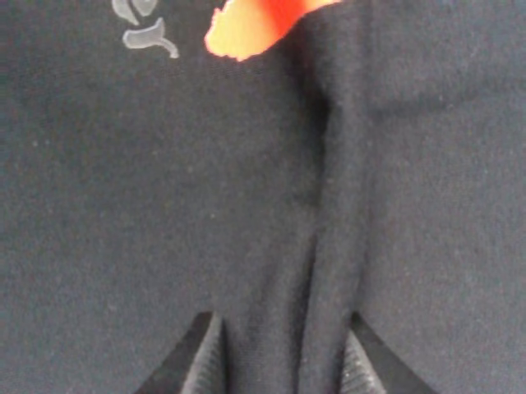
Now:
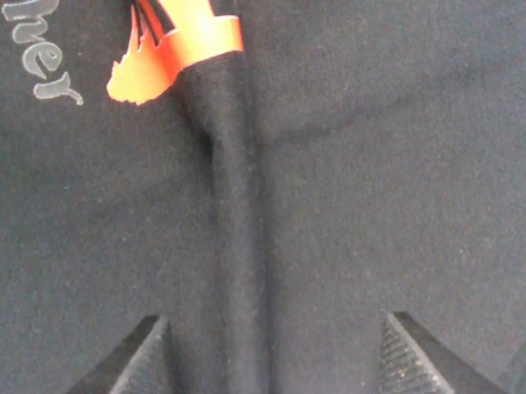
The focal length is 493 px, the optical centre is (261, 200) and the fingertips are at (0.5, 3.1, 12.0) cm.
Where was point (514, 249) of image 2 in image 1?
out of view
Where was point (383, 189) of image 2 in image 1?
[501, 179]
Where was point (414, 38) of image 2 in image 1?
out of view
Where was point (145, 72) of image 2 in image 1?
[251, 22]
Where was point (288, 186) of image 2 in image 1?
[385, 167]
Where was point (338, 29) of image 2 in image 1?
out of view
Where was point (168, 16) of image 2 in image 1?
out of view
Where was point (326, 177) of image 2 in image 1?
[434, 160]
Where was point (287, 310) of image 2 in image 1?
[366, 309]
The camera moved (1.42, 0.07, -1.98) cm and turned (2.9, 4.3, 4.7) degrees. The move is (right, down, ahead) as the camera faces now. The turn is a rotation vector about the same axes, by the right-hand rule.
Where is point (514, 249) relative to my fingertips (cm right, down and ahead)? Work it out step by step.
In image 1: out of view, so can't triangulate
Depth by eye ≈ 14.7 cm
Right of the camera = (x - centre x) · depth / focal length = (514 - 261) · 14.7 / 493 = 7.5 cm
Down from the camera = (y - centre y) · depth / focal length = (249 - 200) · 14.7 / 493 = 1.5 cm
From the fingertips = (right, down, depth) - fingertips = (7.5, 1.5, 14.7) - (0.5, 3.1, 12.0) = (7.0, -1.6, 2.7) cm
Between the fingers? no
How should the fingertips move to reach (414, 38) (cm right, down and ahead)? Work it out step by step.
In image 1: out of view, so can't triangulate
Depth by eye ≈ 13.1 cm
Right of the camera = (x - centre x) · depth / focal length = (414 - 261) · 13.1 / 493 = 4.1 cm
Down from the camera = (y - centre y) · depth / focal length = (38 - 200) · 13.1 / 493 = -4.3 cm
From the fingertips = (right, down, depth) - fingertips = (4.1, -4.3, 13.1) - (0.5, 3.1, 12.0) = (3.6, -7.4, 1.1) cm
Between the fingers? no
